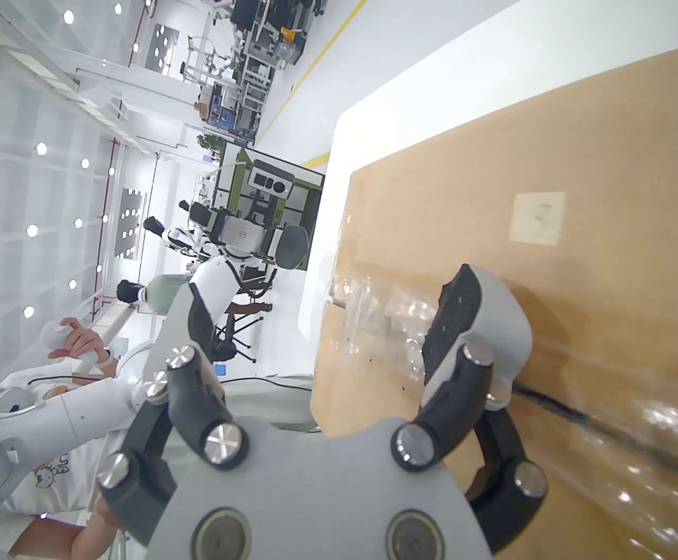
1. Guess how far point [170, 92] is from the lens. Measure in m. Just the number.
4.3
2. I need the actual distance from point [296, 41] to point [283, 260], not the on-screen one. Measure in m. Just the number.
4.4
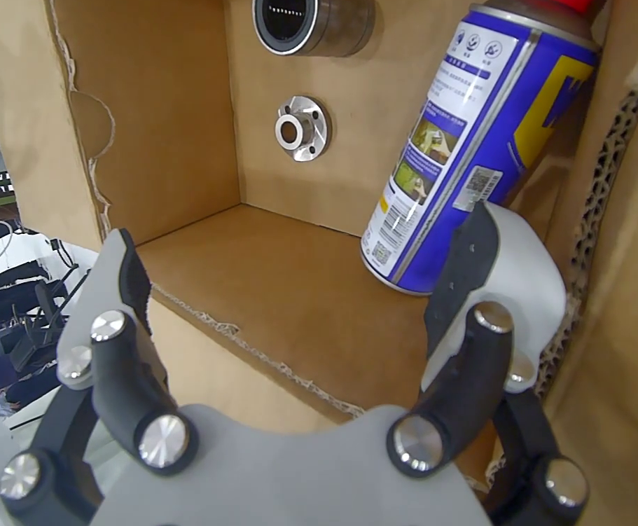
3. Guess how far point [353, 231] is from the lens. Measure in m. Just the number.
0.3
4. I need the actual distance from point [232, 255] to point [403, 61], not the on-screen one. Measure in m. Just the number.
0.2
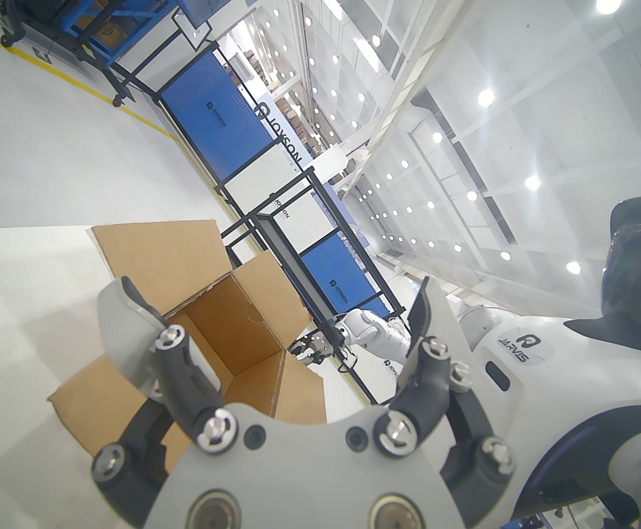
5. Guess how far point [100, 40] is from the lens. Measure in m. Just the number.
2.0
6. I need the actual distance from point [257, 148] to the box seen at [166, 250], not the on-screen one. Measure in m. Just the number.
3.2
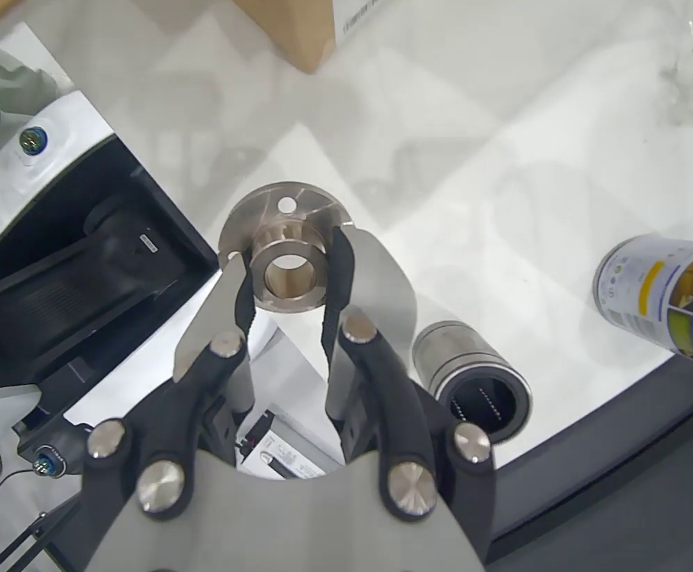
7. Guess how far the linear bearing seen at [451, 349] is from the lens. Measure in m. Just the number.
0.2
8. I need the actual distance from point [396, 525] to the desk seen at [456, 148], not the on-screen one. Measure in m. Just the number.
0.2
